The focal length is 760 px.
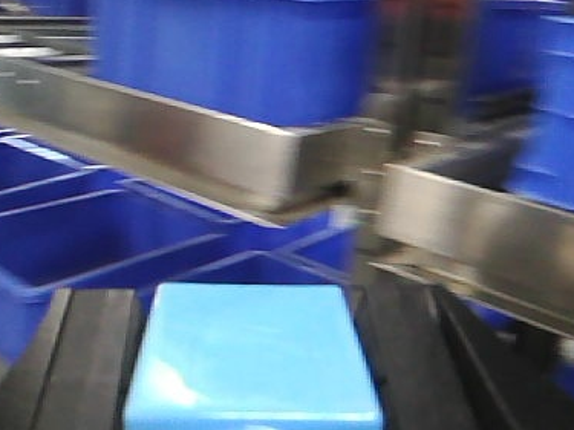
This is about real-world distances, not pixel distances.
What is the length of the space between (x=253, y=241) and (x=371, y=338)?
1636mm

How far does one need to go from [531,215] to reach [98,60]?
535mm

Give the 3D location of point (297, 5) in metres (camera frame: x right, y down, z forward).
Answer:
(0.011, -0.214, 0.760)

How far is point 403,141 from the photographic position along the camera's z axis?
798 millimetres

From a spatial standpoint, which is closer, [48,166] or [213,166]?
[213,166]

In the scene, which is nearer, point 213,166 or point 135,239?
point 213,166

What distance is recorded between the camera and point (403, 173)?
2.398ft

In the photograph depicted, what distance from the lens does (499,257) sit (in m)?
0.681

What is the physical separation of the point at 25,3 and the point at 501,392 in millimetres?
2073

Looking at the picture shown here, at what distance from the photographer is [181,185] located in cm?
79.4

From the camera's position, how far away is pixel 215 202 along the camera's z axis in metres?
0.771

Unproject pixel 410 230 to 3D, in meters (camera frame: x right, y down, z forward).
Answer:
(0.119, 0.014, 0.742)

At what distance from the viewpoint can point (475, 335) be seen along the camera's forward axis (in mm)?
105

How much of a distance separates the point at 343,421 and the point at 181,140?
0.723 metres

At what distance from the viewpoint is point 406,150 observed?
796 mm

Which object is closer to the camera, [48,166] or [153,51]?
[153,51]

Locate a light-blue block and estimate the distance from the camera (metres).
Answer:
[254,369], 0.098 metres

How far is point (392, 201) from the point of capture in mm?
750
